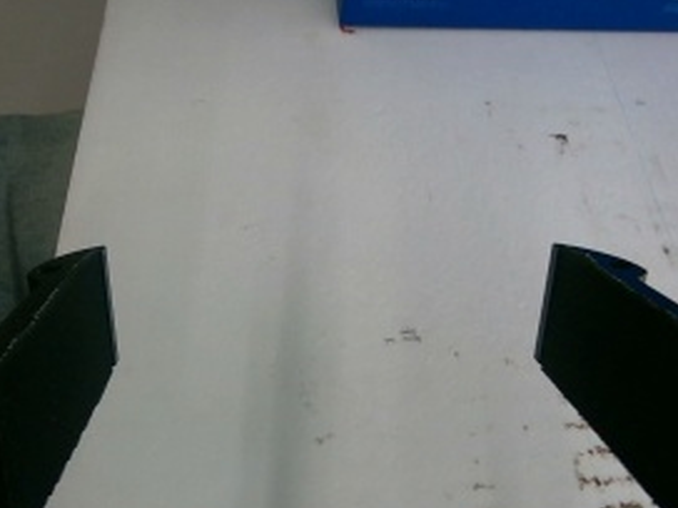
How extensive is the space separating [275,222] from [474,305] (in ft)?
0.329

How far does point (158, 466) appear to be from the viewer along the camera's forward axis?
209 millimetres

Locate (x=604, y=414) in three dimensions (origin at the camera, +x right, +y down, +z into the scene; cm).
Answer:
(4.1, 2.5, 9.2)

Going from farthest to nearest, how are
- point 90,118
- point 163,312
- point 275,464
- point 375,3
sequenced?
point 375,3 > point 90,118 > point 163,312 > point 275,464

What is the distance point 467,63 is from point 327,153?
106mm

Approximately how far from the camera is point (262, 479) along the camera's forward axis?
21.3cm

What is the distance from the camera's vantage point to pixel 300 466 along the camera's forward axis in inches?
8.54

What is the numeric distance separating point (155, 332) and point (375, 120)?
161 mm

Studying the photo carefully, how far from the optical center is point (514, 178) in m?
0.293

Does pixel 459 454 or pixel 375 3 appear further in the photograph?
pixel 375 3

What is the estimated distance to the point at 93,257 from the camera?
0.090 m

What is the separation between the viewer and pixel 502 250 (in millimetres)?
273

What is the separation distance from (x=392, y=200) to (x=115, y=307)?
0.143 metres

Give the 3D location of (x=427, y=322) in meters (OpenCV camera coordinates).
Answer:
(0.039, 0.031, 0.251)

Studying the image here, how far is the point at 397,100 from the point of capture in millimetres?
305

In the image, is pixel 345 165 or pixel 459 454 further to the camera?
pixel 345 165

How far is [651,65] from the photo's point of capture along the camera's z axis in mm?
341

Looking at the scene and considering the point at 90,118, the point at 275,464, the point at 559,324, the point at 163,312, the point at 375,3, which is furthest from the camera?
the point at 375,3

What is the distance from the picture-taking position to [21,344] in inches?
2.55

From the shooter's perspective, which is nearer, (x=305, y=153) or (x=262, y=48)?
(x=305, y=153)

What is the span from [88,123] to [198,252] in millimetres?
100

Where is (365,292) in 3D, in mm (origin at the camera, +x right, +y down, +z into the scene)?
(11, 18, 254)
